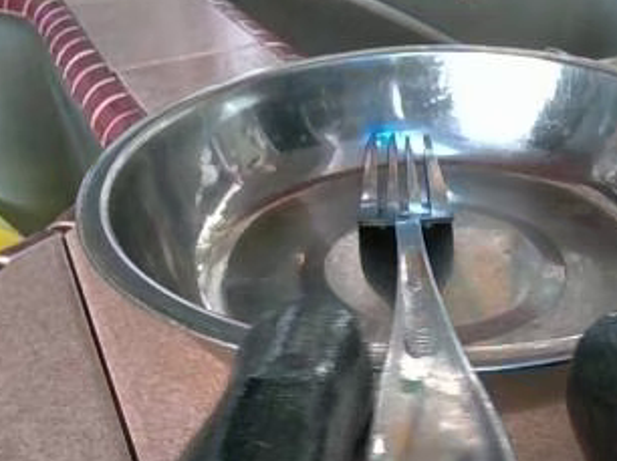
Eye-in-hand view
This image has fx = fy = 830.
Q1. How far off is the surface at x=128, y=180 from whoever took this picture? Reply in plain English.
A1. The camera depth at the surface at x=128, y=180 is 18.5 cm.

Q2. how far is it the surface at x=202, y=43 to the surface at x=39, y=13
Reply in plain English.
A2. The actual distance between the surface at x=202, y=43 and the surface at x=39, y=13 is close to 12.3 cm.

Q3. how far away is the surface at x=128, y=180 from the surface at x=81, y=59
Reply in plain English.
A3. Going straight from the surface at x=81, y=59 to the surface at x=128, y=180 covers 18.9 cm.

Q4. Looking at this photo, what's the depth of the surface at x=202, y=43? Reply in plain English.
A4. The image puts the surface at x=202, y=43 at a depth of 35.8 cm.

